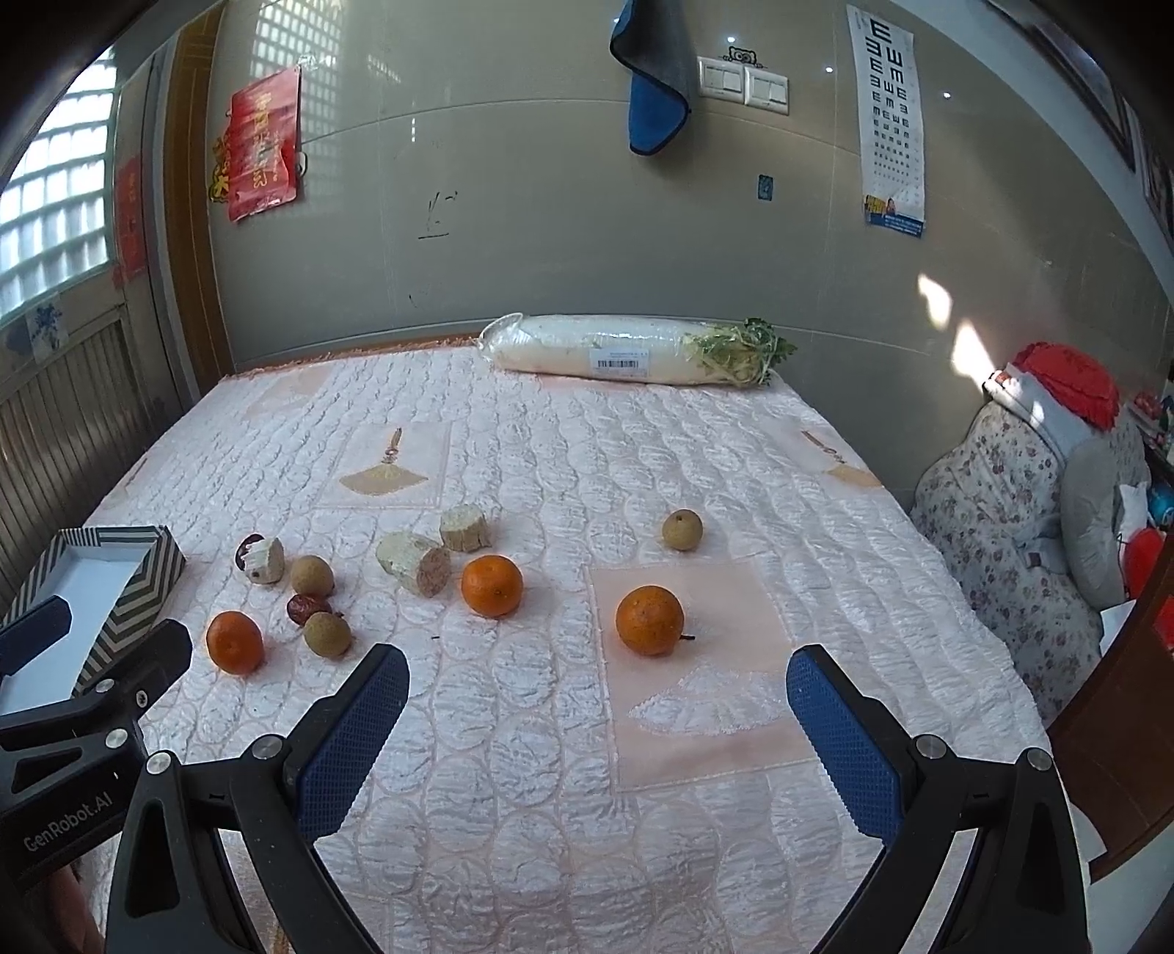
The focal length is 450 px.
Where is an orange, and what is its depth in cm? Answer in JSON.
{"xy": [491, 581], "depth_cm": 21.9}
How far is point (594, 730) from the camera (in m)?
0.181
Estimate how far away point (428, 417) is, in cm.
40.5
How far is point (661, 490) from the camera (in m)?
0.320
